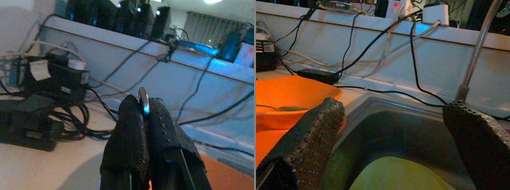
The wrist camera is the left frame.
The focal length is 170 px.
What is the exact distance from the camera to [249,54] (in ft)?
1.549

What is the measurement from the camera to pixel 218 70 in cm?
45.2

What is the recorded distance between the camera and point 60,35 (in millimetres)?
566

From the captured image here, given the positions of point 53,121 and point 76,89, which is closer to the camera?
point 53,121

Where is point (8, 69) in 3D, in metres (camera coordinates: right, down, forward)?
(-0.338, -0.073, 0.491)

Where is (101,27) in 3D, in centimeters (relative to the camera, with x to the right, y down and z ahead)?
(-8.8, -23.1, 58.7)

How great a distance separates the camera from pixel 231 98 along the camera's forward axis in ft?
1.516

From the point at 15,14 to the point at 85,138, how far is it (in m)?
0.410

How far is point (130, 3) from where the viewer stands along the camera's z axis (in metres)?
0.553

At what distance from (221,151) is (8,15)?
705mm

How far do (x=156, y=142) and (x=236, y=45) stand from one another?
549 mm

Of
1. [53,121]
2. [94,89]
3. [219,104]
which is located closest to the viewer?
[53,121]

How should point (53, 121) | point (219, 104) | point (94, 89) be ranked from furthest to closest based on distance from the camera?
point (94, 89) → point (219, 104) → point (53, 121)

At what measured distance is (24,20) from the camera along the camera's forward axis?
51.1cm

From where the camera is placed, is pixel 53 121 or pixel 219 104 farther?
pixel 219 104

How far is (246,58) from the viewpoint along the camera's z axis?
0.476 meters

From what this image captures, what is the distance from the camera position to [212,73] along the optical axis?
0.464 metres

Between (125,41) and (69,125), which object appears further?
(125,41)

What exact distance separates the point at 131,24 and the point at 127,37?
8.9cm

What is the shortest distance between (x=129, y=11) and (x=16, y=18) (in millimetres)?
336

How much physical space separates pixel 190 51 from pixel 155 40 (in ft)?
0.326

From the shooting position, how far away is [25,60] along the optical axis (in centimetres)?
47.7

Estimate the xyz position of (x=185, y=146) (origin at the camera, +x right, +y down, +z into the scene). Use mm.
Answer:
(21, 19, 61)
